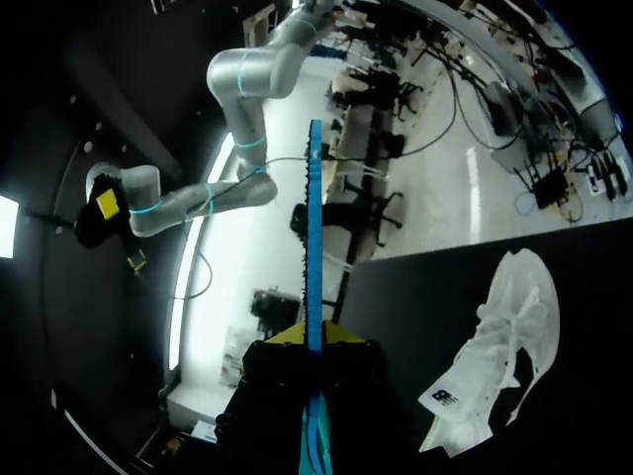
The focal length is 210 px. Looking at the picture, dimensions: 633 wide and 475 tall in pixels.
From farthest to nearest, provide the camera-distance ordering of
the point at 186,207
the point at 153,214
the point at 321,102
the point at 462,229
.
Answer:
the point at 321,102 → the point at 462,229 → the point at 186,207 → the point at 153,214

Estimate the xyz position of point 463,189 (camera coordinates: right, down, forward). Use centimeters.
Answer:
(105.1, -38.4, 120.3)

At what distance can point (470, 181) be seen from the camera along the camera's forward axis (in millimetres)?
1132

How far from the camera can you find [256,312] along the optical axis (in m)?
2.638

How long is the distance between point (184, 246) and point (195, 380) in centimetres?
249.4

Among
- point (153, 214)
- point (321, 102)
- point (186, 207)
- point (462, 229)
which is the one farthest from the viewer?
point (321, 102)

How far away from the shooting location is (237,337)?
2869mm

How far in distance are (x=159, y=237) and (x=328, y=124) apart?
140.80 inches

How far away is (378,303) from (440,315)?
0.906 feet

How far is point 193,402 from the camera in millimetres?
2238

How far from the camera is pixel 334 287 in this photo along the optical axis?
325.6 centimetres

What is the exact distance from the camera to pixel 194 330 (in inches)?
111.70

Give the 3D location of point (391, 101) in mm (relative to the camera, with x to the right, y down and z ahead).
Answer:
(1084, -2076, 2418)

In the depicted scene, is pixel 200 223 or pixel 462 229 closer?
pixel 462 229

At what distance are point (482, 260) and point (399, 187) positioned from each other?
226.6cm

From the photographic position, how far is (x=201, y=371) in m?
2.749

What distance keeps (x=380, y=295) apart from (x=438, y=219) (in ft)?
4.005

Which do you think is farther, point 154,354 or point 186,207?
point 154,354

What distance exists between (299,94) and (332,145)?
5.143ft

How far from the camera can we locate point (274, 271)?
3105 millimetres

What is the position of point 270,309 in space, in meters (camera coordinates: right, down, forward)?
(-0.626, 0.887, 2.655)

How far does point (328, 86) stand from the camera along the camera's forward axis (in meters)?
3.629

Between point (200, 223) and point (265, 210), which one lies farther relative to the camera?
point (265, 210)
